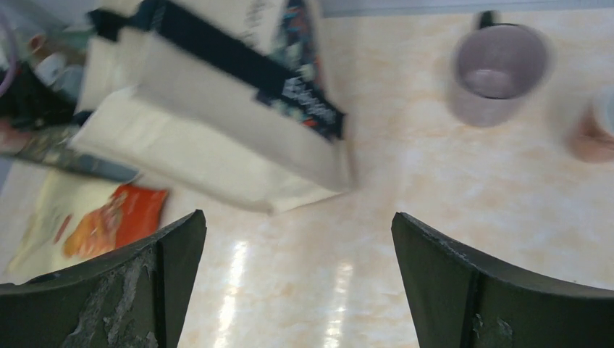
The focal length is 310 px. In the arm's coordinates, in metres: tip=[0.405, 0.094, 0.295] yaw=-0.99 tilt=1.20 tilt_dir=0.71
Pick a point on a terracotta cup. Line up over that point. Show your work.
Terracotta cup: at (594, 130)
Going straight down, the gripper lands at: (368, 256)
Error right in the picture ~ 0.230 m
Error up in the picture ~ 0.106 m
Picture right, in the arm's axes = (cos(yaw), sin(yaw)) = (cos(-0.99), sin(-0.99)) = (0.549, -0.836)
Picture up, in the arm's axes = (-sin(yaw), cos(yaw)) = (0.836, 0.549)
Move = error right * picture right + error up * picture up = 0.230 * (0.549, -0.836) + 0.106 * (0.836, 0.549) = (0.215, -0.134) m
Goal = tip + move = (0.405, 0.094) + (0.215, -0.134) = (0.620, -0.040) m
Length of the move = sqrt(0.215**2 + (-0.134)**2) = 0.253 m
Lined up before the move (within 0.02 m)? 0.253 >= 0.02, so no
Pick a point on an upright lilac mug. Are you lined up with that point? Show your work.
Upright lilac mug: at (496, 69)
Going straight down, the gripper lands at: (368, 256)
Error right in the picture ~ 0.178 m
Error up in the picture ~ 0.226 m
Picture right, in the arm's axes = (cos(yaw), sin(yaw)) = (cos(-0.99), sin(-0.99)) = (0.549, -0.836)
Picture up, in the arm's axes = (-sin(yaw), cos(yaw)) = (0.836, 0.549)
Move = error right * picture right + error up * picture up = 0.178 * (0.549, -0.836) + 0.226 * (0.836, 0.549) = (0.287, -0.025) m
Goal = tip + move = (0.405, 0.094) + (0.287, -0.025) = (0.692, 0.069) m
Length of the move = sqrt(0.287**2 + (-0.025)**2) = 0.288 m
Lined up (within 0.02 m)? 0.288 >= 0.02, so no
